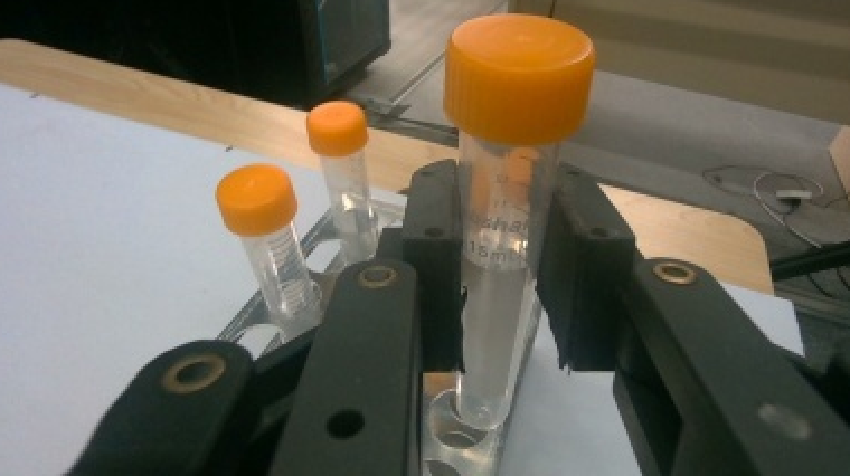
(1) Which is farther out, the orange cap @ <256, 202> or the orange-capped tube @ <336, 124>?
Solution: the orange-capped tube
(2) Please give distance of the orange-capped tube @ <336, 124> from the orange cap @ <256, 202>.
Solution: 46 millimetres
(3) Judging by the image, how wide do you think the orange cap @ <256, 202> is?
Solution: 19 millimetres
